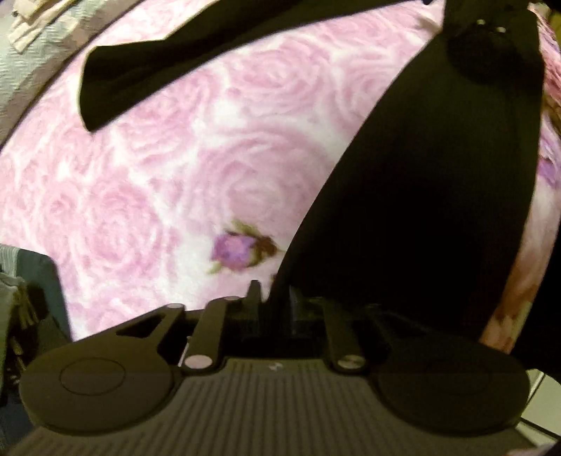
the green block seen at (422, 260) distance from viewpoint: green block not visible
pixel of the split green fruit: no split green fruit in view
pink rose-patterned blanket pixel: (175, 175)
